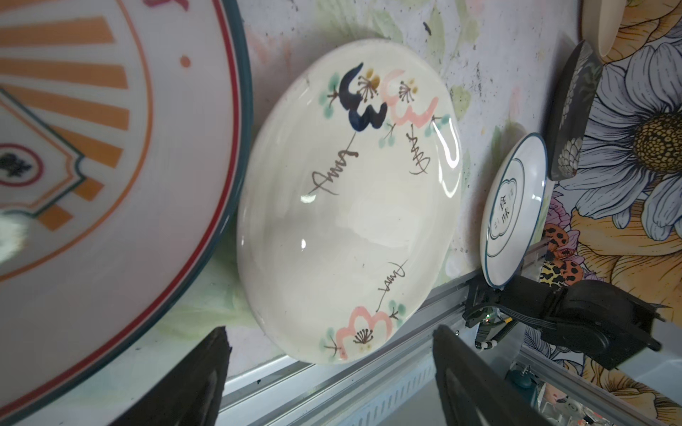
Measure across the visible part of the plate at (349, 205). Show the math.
True size: about 18.5 cm
Edge pixels: (313, 362), (387, 41)
Size in pixels = sqrt((387 - 313)^2 + (362 - 41)^2) = 329 px
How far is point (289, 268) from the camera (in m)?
0.14
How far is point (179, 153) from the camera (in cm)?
9.6
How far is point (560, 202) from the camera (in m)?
0.56
